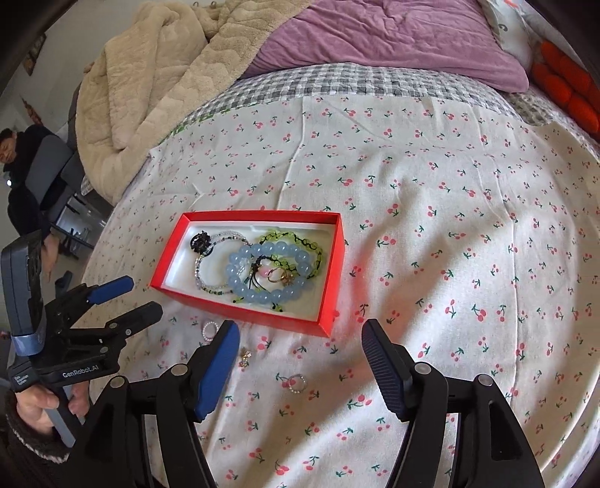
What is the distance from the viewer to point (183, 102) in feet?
1.416

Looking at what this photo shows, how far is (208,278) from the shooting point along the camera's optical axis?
0.687 ft

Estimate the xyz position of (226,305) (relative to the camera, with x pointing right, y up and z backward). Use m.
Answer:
(-0.057, -0.031, -0.168)

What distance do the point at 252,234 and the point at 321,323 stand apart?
0.113 meters

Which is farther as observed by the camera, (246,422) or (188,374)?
(246,422)

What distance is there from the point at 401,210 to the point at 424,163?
79 mm

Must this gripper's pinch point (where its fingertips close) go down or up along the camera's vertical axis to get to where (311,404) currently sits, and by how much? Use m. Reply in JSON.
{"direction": "down", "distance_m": 0.080}

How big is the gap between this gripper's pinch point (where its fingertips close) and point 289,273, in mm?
68

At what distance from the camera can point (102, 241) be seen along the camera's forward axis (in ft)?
1.284

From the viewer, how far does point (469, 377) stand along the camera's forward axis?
0.140 m

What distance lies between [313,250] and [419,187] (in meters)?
0.146

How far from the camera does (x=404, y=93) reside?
277 millimetres

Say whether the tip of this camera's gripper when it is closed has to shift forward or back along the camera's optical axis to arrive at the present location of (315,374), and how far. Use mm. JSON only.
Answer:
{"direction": "forward", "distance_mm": 53}

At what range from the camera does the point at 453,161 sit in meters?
0.222

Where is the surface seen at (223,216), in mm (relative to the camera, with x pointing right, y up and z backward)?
(-78, 48, -222)

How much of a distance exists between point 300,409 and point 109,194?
76.5 centimetres

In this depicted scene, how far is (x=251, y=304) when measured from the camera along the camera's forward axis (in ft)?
0.604

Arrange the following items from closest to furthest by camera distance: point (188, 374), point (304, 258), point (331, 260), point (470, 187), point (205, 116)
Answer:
1. point (188, 374)
2. point (331, 260)
3. point (304, 258)
4. point (470, 187)
5. point (205, 116)

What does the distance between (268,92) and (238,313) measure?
0.404 m

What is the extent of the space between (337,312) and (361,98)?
319mm

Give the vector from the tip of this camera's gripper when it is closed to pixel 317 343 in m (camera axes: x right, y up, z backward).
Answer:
(0.013, -0.033, -0.064)

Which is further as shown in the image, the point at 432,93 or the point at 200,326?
the point at 432,93

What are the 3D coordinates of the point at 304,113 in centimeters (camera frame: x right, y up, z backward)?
(0.5, 23.8, -31.1)

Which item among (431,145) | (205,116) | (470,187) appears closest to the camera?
(470,187)

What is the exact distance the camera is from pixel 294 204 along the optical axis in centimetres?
26.3

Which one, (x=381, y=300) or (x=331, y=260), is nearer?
(x=331, y=260)

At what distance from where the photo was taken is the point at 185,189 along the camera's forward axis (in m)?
0.331
